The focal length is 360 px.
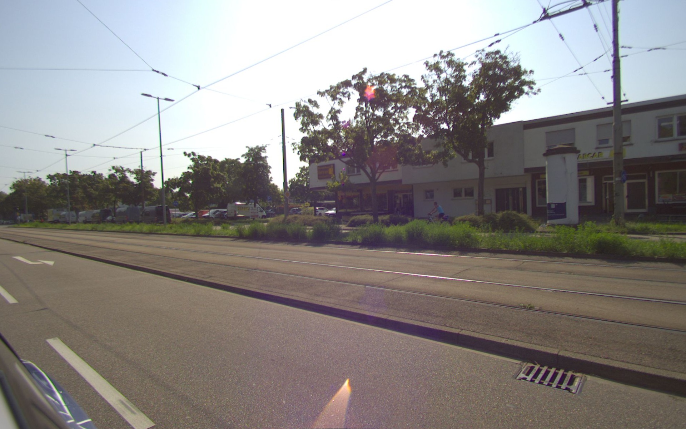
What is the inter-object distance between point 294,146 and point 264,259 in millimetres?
16902

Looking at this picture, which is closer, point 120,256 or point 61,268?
point 61,268

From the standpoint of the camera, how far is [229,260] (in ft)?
37.3

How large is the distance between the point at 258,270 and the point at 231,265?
1.57 meters

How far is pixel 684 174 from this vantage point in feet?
82.2

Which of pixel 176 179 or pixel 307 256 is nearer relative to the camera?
pixel 307 256

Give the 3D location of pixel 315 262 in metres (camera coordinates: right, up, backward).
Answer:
(-0.62, -1.35, -9.97)

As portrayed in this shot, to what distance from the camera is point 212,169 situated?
45.4 meters

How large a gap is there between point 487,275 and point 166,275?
24.9ft

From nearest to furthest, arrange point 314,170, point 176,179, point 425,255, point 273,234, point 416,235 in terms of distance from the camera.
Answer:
point 425,255, point 416,235, point 273,234, point 314,170, point 176,179

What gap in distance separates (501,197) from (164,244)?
2469cm

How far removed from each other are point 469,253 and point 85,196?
7917 cm

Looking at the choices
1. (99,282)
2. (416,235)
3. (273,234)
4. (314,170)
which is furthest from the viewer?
(314,170)

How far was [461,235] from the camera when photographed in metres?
11.0

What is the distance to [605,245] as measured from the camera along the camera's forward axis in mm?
8750

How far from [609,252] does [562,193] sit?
1077 centimetres

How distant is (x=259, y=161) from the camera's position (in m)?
47.4

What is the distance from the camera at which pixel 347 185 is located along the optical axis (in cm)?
3328

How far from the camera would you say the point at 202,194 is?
146ft

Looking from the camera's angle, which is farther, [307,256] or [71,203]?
[71,203]

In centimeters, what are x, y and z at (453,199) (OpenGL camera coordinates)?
(1018, 115, -3119)

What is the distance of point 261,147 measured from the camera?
47.6 m

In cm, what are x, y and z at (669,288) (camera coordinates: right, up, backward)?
(527, -116, -567)
